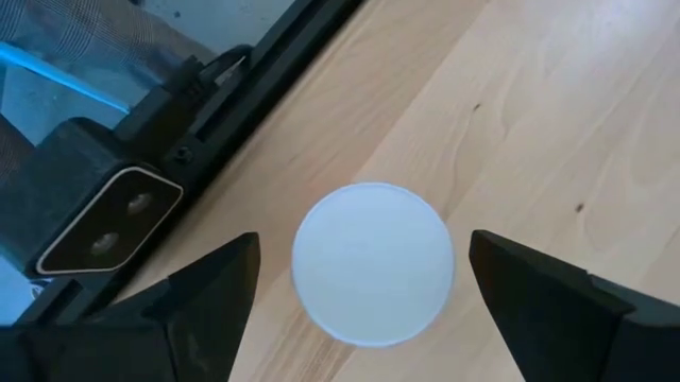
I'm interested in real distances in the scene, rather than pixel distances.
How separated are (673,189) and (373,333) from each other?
0.18 metres

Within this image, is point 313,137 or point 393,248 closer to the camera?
point 393,248

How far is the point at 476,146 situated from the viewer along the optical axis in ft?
0.56

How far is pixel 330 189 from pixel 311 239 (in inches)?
2.89

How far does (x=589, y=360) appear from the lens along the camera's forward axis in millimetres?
67

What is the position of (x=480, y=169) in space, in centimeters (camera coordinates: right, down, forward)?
(7.0, -1.0, 16.8)

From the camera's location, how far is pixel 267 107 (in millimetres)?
173

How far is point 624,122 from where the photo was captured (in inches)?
6.83

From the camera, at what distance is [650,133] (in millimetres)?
173

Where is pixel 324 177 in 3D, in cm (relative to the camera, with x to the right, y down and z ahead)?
(-0.6, -0.5, 16.6)

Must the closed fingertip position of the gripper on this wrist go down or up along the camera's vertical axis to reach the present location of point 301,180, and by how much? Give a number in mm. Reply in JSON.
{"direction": "up", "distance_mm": 22}

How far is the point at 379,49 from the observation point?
176 millimetres

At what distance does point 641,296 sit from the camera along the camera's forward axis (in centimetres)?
6.6

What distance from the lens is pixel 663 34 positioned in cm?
18.0

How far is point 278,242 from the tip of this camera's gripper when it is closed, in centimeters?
6.6

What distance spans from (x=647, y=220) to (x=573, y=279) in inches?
5.45

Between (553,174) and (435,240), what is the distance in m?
0.11

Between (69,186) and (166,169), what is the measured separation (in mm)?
40

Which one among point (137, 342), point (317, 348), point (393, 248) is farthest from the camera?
point (317, 348)

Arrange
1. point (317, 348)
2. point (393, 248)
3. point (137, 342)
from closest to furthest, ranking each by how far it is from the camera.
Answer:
point (137, 342) → point (393, 248) → point (317, 348)

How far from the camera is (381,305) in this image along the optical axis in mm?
91

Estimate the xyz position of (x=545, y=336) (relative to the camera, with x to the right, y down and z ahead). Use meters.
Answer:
(0.047, 0.034, 0.078)

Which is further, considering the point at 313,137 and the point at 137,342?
the point at 313,137

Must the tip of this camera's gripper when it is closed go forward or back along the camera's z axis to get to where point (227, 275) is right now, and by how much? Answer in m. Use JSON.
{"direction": "back", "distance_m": 0.029}

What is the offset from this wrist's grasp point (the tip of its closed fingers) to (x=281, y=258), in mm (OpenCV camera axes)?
(-37, 14, 52)

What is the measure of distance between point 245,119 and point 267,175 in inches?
1.16

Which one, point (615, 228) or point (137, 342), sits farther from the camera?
point (615, 228)
